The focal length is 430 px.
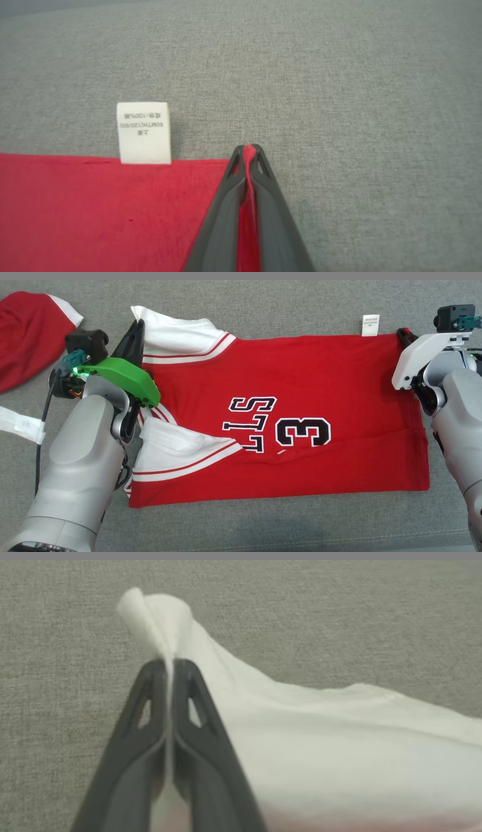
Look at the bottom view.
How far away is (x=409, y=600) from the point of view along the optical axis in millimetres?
239

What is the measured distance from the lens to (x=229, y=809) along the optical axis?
0.234 ft

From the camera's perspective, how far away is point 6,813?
0.121 m

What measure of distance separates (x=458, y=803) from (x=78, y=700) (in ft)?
0.437

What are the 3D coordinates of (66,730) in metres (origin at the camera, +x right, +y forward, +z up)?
(-0.060, 0.141, -0.013)

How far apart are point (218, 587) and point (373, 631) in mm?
77

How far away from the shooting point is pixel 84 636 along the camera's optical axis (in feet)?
0.547

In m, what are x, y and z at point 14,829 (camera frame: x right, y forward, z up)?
(-0.067, 0.119, -0.040)

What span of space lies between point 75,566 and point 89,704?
82 millimetres

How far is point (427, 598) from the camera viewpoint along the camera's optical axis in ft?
0.805

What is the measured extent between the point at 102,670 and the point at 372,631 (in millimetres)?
132

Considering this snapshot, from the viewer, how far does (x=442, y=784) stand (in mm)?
155

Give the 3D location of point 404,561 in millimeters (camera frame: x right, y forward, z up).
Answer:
(95, 262, 79)

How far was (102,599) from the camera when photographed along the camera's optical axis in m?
0.182

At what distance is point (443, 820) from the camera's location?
0.154m

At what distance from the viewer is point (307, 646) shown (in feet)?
0.652
